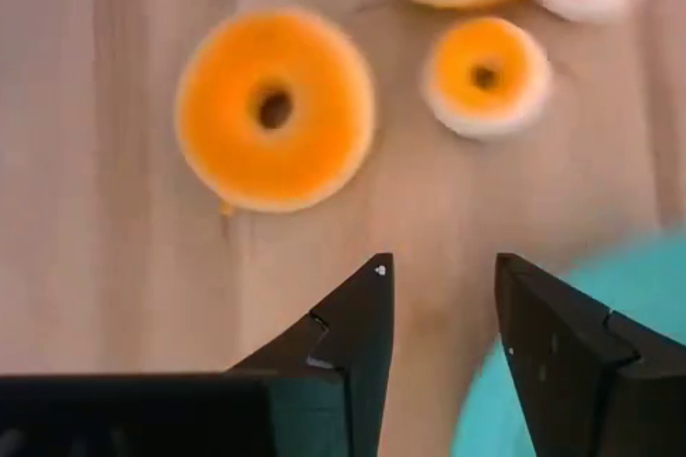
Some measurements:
the orange donut seen at <275, 101> offset from the jaw tips along pointing direction (millimetres) = 88
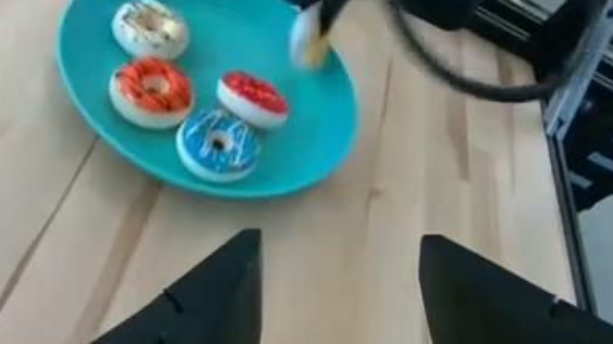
the round teal plate seen at <239, 18> offset from the jaw tips along pointing direction (millimetres) = 330
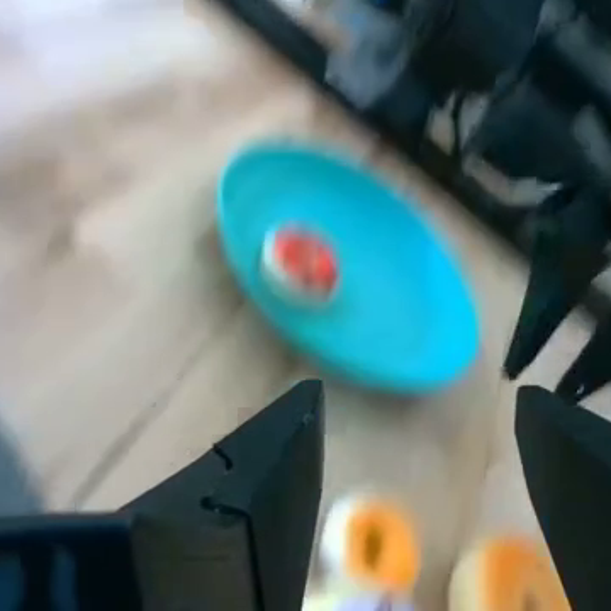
the light-blue plate seen at <394, 331> offset from the jaw tips along pointing direction (millimetres) = 250
